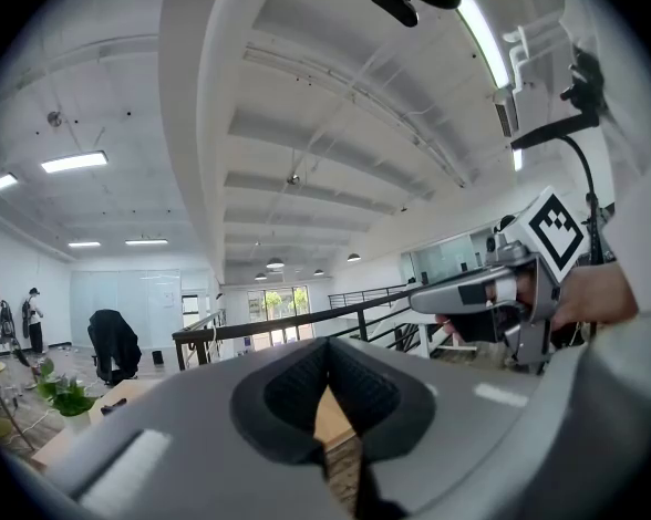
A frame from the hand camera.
* **pixel 395,124 camera depth (centimeters):** 184
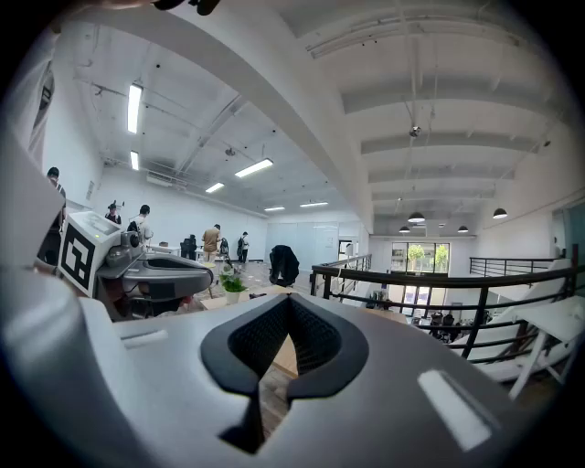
* **pixel 337,156 camera depth (centimeters):** 155
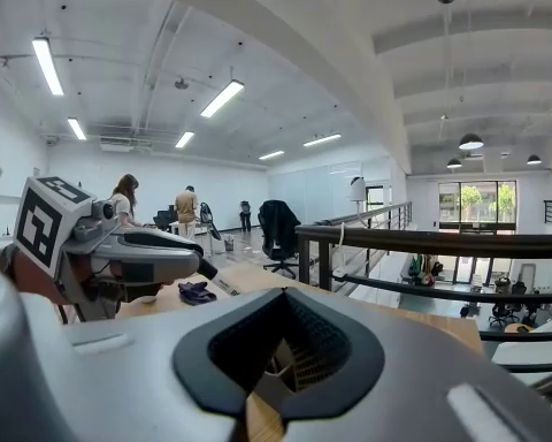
* **pixel 227,176 camera depth (centimeters):** 598
